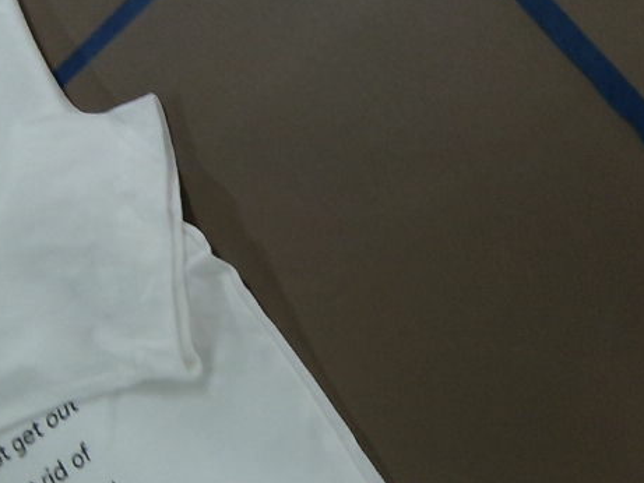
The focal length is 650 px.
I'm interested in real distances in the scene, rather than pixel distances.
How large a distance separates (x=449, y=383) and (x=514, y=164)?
0.291ft

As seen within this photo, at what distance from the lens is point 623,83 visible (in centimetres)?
24.1

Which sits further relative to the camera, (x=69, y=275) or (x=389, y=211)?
(x=69, y=275)

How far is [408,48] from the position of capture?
26.3cm

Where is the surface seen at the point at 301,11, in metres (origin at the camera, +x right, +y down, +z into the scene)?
(-0.009, -0.099, 0.276)

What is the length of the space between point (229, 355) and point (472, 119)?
0.139 m

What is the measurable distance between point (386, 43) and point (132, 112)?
11.6 centimetres

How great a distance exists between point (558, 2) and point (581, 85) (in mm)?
34

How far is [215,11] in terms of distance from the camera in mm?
288

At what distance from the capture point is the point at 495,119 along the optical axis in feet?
0.831

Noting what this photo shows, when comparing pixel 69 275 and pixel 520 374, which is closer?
pixel 520 374

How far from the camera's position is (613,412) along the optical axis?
0.786ft

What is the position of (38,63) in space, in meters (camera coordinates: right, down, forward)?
(-0.139, -0.088, 0.310)

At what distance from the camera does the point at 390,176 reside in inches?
10.41

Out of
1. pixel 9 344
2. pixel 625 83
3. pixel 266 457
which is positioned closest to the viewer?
pixel 625 83

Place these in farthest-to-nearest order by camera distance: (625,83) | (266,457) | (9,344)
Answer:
(9,344) → (266,457) → (625,83)

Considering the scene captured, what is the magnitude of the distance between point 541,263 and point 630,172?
0.149 feet

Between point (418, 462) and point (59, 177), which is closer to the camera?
point (418, 462)

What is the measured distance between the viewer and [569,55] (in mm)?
246

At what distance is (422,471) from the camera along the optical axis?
0.258 meters

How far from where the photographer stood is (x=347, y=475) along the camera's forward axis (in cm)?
26.4

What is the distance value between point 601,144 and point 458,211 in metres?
0.057

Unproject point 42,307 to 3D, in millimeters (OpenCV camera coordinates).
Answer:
(-128, 30, 291)
